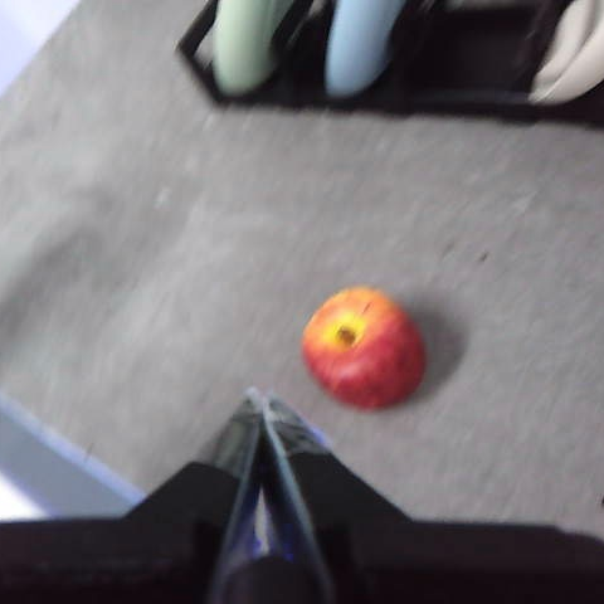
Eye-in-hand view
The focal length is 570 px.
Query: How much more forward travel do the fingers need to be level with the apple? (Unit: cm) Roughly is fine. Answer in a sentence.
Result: Projected onto the approach axis, the distance from the fingertips to the apple comes to 18 cm.
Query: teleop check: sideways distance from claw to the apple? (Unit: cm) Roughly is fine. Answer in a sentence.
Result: Compared with the fingertips, the apple sits off to the side by 6 cm to the right.
